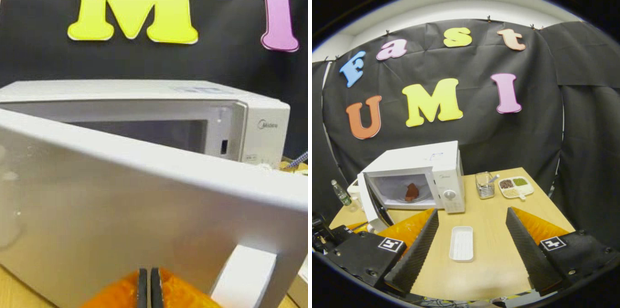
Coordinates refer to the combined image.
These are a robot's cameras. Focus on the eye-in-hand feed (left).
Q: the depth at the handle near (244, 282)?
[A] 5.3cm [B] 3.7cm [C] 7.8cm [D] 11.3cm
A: [D] 11.3cm
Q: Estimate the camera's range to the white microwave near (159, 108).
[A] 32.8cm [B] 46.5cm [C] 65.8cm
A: [A] 32.8cm
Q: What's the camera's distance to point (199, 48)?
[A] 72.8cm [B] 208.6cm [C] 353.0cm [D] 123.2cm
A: [A] 72.8cm
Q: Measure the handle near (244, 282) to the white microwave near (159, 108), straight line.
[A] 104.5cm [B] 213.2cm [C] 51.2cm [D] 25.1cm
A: [D] 25.1cm
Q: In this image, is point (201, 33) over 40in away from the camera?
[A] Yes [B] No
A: [B] No
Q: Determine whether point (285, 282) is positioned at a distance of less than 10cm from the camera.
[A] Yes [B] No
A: [B] No
